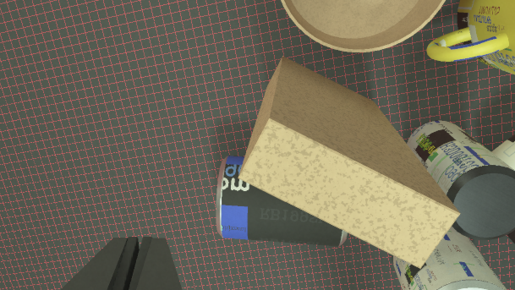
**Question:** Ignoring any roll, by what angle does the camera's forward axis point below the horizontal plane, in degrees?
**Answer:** about 74 degrees

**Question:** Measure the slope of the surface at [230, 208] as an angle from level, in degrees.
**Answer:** about 7 degrees

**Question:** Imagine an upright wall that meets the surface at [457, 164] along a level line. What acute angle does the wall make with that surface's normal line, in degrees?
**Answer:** about 90 degrees

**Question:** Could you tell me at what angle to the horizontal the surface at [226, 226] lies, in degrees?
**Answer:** about 21 degrees

